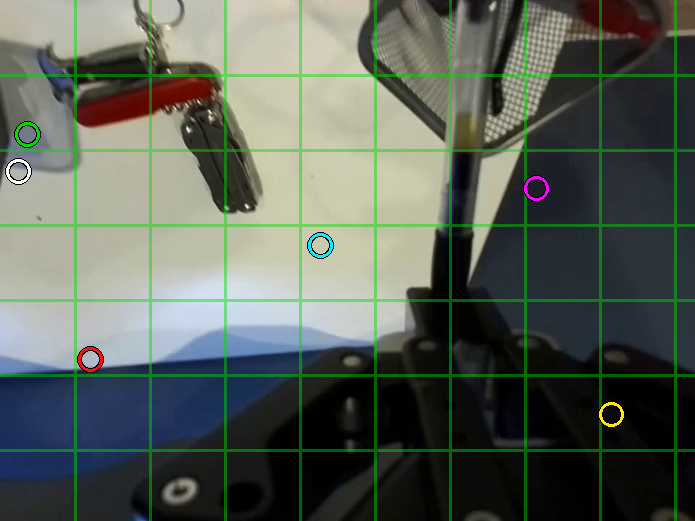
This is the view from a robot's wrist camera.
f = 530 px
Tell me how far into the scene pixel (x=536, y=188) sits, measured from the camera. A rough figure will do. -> Maybe 79 cm.
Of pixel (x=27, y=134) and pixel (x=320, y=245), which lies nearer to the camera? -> Pretty sure it's pixel (x=27, y=134).
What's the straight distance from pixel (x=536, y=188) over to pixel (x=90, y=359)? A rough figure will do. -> The distance is about 64 cm.
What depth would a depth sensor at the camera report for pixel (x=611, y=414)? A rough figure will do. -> It's about 9 cm away.
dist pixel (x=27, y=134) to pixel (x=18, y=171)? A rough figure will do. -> About 4 cm apart.
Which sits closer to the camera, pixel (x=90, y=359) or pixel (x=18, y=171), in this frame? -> Pretty sure it's pixel (x=18, y=171).
